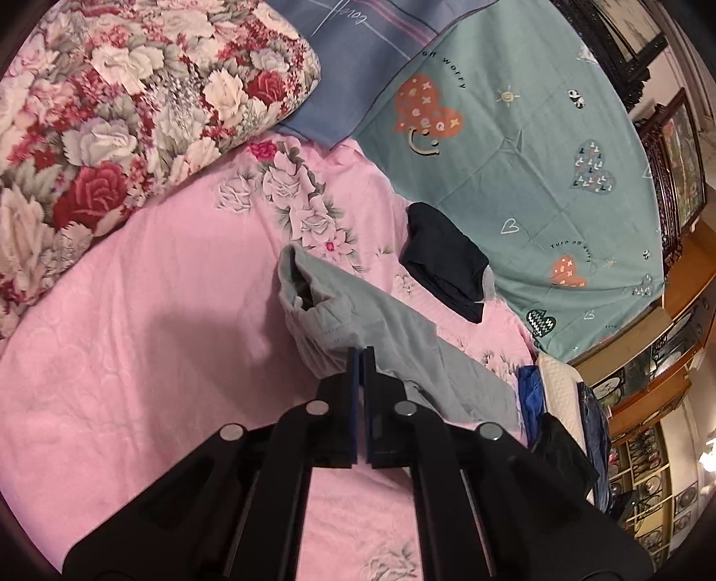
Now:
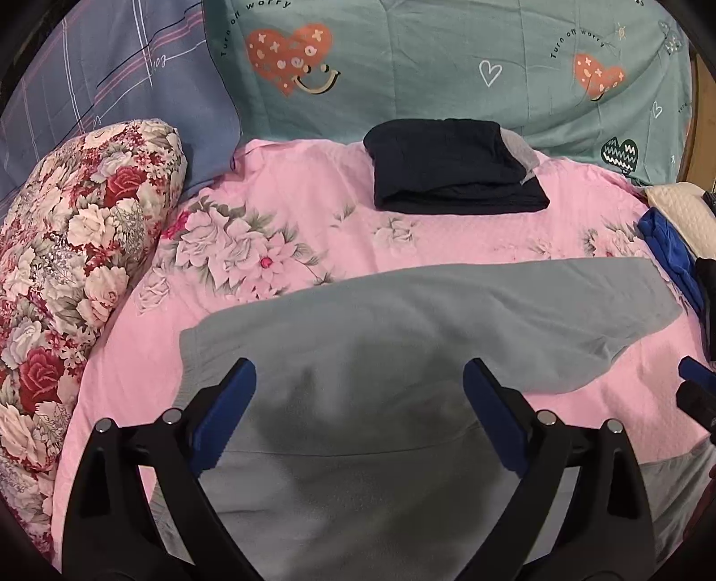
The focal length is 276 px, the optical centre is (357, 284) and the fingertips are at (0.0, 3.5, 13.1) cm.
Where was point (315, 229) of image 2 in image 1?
[366, 247]
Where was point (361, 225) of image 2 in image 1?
[391, 266]
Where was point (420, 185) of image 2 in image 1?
[432, 269]
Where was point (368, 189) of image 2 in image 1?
[400, 243]
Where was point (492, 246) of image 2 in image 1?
[441, 326]
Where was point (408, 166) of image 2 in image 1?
[432, 251]
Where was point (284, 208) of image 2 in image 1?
[351, 214]
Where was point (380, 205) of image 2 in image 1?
[403, 261]
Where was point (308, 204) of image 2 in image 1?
[365, 223]
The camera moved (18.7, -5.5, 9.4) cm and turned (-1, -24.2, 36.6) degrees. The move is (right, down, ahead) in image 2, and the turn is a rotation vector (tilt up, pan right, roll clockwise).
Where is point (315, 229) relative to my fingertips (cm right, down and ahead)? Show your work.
In image 1: (366, 247)
Lens distortion: small
Corrected for the turn = (366, 247) rotated by (1, 24.2, -36.6) degrees = (454, 202)
Disparity in x = 454 - 315 = 139 px
Pixels from centre = 454 - 357 = 97 px
Depth = (focal length * move right - pixels from centre * move ahead) / disparity = (276 * 18.7 - 97 * 9.4) / 139 = (5161.2 - 911.8) / 139 = 4249.4 / 139 = 30.6 cm
Right of the camera ≈ -4.8 cm
Down from the camera ≈ -6.4 cm
From the fingertips = (right, down, depth) - fingertips = (-4.8, -6.4, 30.6) - (0.0, 3.5, 13.1) = (-4.8, -9.9, 17.5) cm
Is that point where the fingertips would close? no
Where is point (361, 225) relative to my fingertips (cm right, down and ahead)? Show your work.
In image 1: (391, 266)
Lens distortion: small
Corrected for the turn = (391, 266) rotated by (1, 24.2, -36.6) degrees = (492, 200)
Disparity in x = 492 - 361 = 131 px
Pixels from centre = 492 - 357 = 135 px
Depth = (focal length * move right - pixels from centre * move ahead) / disparity = (276 * 18.7 - 135 * 9.4) / 131 = (5161.2 - 1269) / 131 = 3892.2 / 131 = 29.7 cm
Right of the camera ≈ 0.4 cm
Down from the camera ≈ -6.6 cm
From the fingertips = (right, down, depth) - fingertips = (0.4, -6.6, 29.7) - (0.0, 3.5, 13.1) = (0.4, -10.1, 16.6) cm
Is that point where the fingertips would close? no
